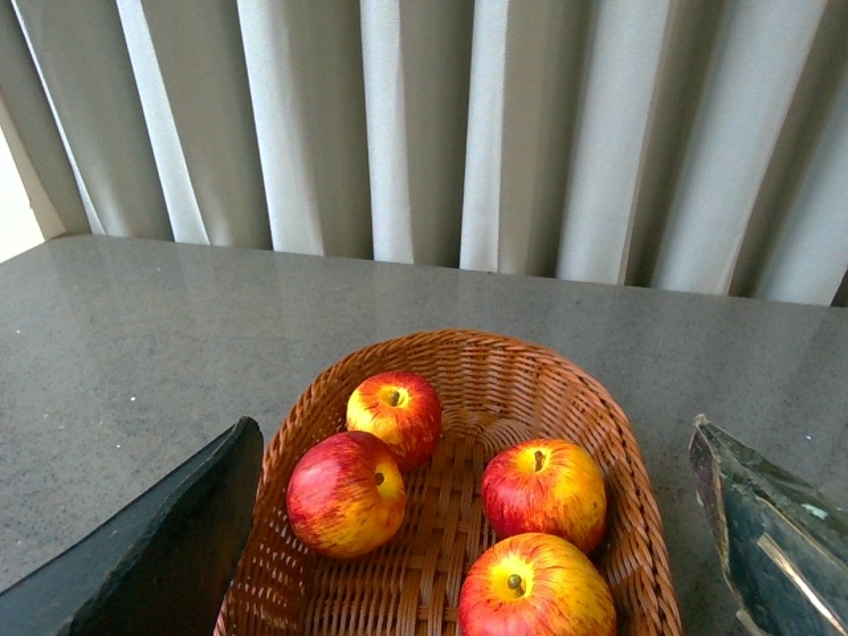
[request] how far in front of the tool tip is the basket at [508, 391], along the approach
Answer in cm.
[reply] 27.8 centimeters
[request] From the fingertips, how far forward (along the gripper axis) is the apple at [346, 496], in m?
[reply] 0.128 meters
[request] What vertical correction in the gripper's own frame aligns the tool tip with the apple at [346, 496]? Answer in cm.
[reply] Down by 15.9 centimeters
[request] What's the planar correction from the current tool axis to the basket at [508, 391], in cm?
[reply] Right by 6.3 centimeters / down by 20.2 centimeters
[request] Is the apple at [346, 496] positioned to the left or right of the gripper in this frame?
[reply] Left
